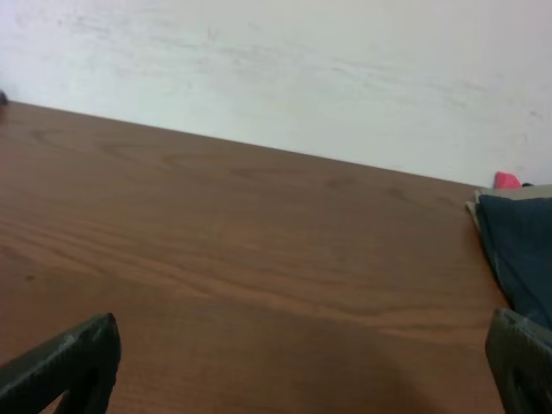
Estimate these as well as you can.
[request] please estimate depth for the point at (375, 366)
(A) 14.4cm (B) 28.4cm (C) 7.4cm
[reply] B
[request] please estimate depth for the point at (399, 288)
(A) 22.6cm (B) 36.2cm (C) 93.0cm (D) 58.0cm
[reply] B
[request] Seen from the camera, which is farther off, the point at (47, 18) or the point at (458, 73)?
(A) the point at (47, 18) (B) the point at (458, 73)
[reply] A
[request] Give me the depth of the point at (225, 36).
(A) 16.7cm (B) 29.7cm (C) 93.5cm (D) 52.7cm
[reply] D
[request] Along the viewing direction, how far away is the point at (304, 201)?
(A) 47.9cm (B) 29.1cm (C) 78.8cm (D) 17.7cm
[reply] A
